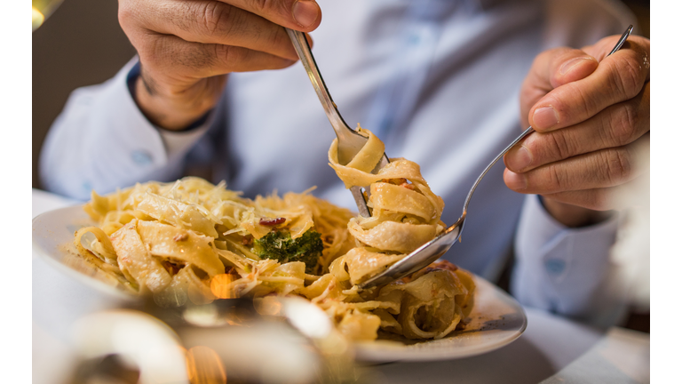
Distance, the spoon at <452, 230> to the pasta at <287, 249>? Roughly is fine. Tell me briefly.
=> Roughly 98 millimeters.
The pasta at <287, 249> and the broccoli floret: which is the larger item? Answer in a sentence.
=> The bigger one is the pasta.
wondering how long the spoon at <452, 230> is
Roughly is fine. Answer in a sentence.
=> It comes to about 186 millimeters.
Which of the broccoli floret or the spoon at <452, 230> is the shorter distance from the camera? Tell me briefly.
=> Going with the spoon.
